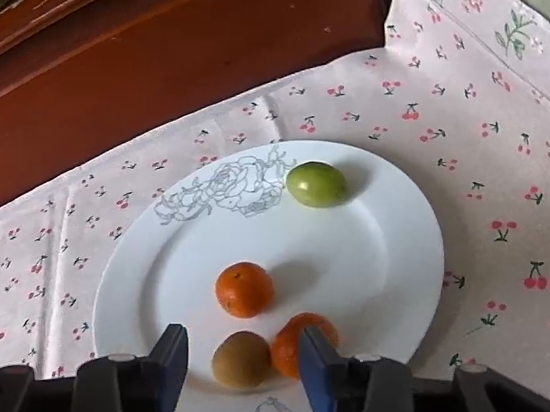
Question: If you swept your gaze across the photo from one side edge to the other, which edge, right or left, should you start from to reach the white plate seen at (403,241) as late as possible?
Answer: left

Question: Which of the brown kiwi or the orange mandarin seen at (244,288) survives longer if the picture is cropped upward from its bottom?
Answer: the orange mandarin

